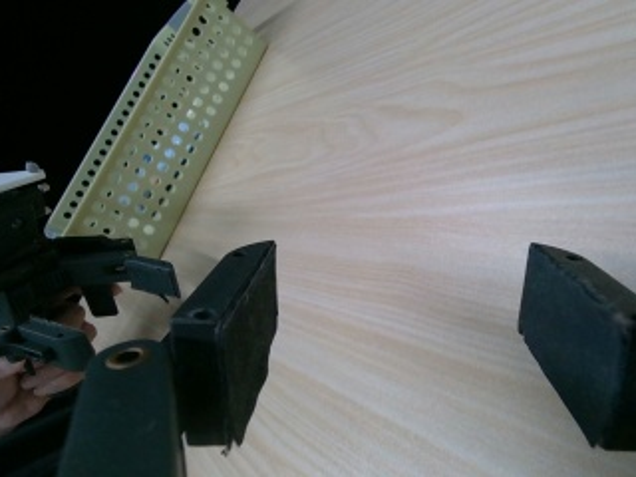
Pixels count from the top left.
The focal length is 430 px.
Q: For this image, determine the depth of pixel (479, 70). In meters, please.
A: 0.195 meters
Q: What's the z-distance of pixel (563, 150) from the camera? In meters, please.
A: 0.143 meters
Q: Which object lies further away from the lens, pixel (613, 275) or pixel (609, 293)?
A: Pixel (613, 275)
